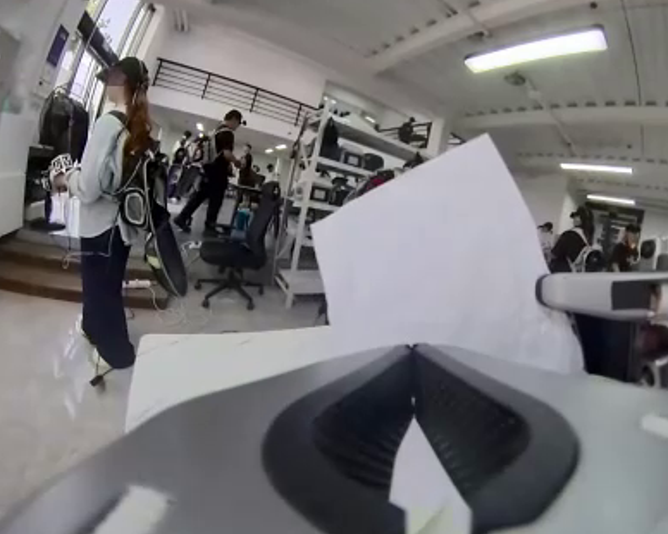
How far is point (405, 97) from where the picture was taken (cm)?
Roughly 301.1 cm.
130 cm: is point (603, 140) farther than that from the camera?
Yes
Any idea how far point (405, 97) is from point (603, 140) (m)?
Somewhere around 3.208 m.
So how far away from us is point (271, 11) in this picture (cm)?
189.6 cm.
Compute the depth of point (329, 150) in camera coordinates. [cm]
Maybe 230.3 cm.
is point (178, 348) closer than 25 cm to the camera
No
